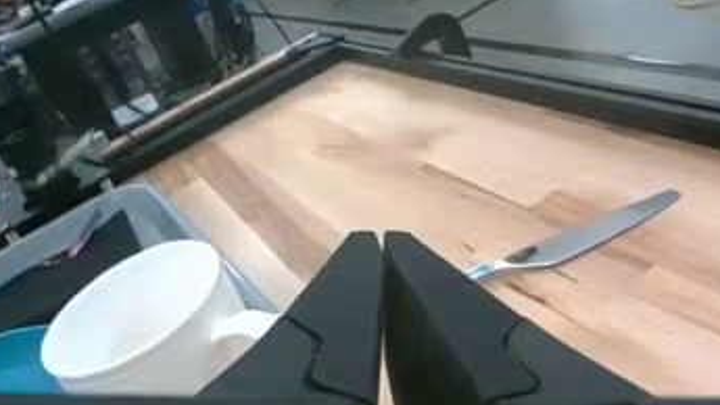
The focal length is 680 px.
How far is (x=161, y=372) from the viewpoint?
267 millimetres

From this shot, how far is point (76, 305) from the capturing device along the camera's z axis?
31.4cm

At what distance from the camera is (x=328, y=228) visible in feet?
1.597

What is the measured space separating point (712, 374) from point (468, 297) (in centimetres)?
24.5

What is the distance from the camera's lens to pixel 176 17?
1279 mm

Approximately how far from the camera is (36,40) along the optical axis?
45.91 inches

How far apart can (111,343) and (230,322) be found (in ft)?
0.162

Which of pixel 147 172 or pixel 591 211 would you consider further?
pixel 147 172

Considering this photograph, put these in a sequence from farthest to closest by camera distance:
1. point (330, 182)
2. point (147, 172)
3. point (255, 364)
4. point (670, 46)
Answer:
1. point (670, 46)
2. point (147, 172)
3. point (330, 182)
4. point (255, 364)

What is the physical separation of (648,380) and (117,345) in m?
0.217

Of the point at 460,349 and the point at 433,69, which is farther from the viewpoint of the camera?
the point at 433,69

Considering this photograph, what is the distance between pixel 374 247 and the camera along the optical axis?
3.90 inches

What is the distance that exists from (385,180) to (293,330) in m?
0.447

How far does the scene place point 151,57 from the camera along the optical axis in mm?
1300

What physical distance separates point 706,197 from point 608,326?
106 millimetres

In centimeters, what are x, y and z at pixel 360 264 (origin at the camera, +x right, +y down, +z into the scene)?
(0.0, 0.8, 9.2)

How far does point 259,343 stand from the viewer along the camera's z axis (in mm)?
69

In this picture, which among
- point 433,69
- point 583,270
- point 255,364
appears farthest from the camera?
point 433,69

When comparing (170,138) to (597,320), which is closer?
(597,320)

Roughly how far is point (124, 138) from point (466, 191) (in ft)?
1.571

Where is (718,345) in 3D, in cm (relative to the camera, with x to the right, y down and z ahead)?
(14.7, 5.8, 29.5)

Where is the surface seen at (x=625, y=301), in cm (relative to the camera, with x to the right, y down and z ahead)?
(12.3, 4.6, 33.2)

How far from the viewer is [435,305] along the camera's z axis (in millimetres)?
79
